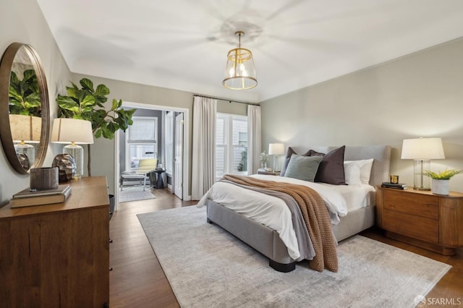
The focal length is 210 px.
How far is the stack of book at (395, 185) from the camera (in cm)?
275.6
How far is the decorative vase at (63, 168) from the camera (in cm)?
202.7
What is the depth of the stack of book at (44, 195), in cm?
113.1
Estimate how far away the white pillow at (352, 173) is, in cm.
312.1
